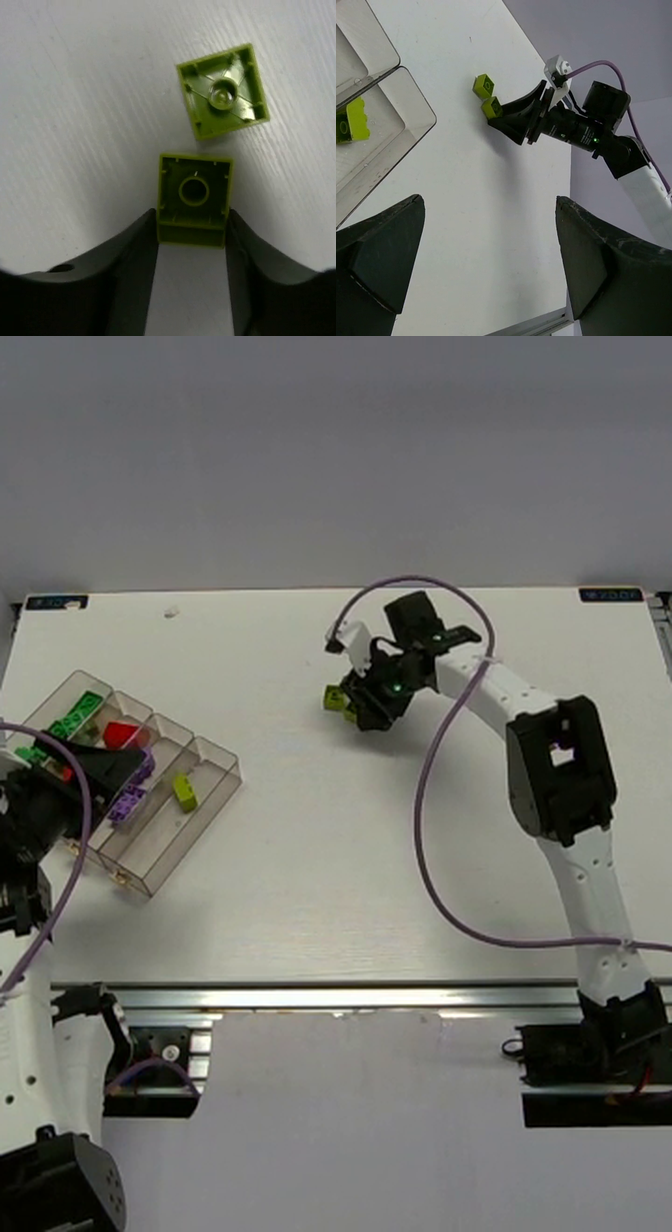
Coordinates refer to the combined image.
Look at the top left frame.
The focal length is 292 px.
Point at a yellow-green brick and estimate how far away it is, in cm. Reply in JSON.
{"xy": [193, 195], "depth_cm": 13.8}
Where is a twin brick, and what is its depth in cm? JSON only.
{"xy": [223, 91], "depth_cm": 12.2}
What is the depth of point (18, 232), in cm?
15.7
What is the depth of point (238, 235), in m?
0.106
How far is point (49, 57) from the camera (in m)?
0.139
